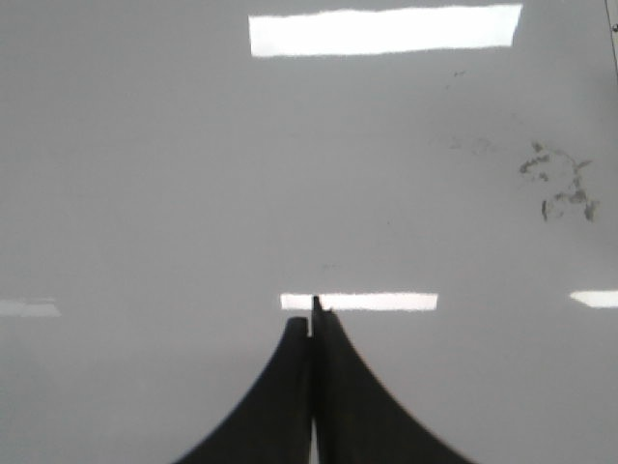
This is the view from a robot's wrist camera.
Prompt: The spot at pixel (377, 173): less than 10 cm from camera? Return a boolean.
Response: False

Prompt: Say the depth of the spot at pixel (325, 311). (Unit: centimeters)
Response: 33.5 cm.

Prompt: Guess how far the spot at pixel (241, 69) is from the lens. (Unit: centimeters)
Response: 37.6 cm.

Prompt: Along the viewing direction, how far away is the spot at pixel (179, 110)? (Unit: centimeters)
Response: 37.1 cm.

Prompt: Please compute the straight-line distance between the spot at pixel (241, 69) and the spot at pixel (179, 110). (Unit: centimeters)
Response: 5.9 cm.

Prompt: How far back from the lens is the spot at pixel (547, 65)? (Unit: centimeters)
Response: 36.9 cm.

